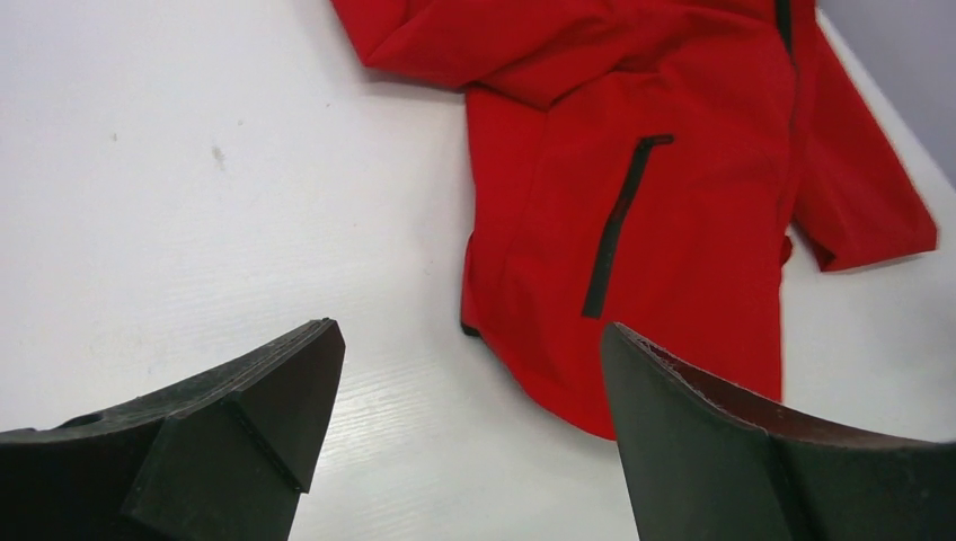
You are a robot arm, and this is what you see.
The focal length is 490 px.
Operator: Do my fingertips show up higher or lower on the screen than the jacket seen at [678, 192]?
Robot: The fingertips are lower in the camera image.
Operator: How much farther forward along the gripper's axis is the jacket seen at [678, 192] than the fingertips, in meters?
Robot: Something like 0.231 m.
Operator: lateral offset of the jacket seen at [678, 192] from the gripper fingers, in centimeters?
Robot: About 16.3 cm to the right.
